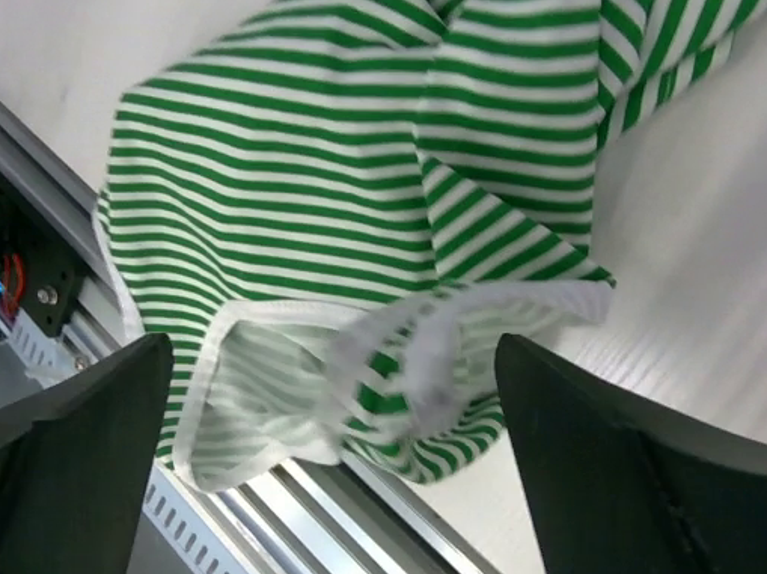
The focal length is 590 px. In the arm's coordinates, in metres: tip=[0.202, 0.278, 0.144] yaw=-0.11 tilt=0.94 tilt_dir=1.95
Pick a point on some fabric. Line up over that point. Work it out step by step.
Fabric: at (338, 190)
Going straight down, the gripper lands at: (498, 294)
Error right in the image ~ -0.056 m
Error up in the image ~ 0.046 m
Image right, in the arm's axes = (cos(yaw), sin(yaw)) = (cos(-0.11), sin(-0.11)) = (0.994, -0.110)
Image up, in the arm's axes = (-sin(yaw), cos(yaw)) = (0.110, 0.994)
Move = error right * image right + error up * image up = -0.056 * (0.994, -0.110) + 0.046 * (0.110, 0.994) = (-0.051, 0.052) m
Target = tip + move = (0.202, 0.278) + (-0.051, 0.052) = (0.151, 0.330) m
Distance to move = sqrt((-0.051)**2 + 0.052**2) = 0.073 m
Lined up before moving (within 0.02 m)? 0.073 >= 0.02, so no
